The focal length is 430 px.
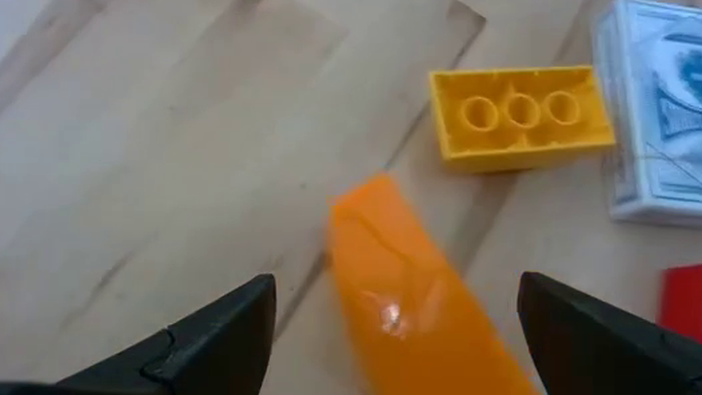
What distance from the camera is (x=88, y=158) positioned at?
0.486 ft

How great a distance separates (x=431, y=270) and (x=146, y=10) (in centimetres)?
14.3

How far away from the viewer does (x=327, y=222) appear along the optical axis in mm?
152

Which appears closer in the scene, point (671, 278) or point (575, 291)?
point (575, 291)

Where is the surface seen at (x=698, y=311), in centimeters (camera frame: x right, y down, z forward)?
(12.0, 3.9, 14.3)

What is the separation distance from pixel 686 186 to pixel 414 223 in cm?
11.1

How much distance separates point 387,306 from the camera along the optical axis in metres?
0.116

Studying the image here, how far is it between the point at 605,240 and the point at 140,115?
17.9 centimetres

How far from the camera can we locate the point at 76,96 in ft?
0.503

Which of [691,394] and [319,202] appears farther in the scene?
[319,202]

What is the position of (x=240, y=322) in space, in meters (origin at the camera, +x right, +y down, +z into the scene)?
(-0.021, 0.024, 0.082)

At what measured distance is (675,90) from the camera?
16.6cm

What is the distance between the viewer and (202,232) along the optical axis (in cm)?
14.6

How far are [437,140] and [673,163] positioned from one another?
8.7 centimetres

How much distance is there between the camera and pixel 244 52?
0.167m

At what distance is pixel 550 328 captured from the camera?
0.290ft

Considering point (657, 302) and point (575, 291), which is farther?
point (657, 302)
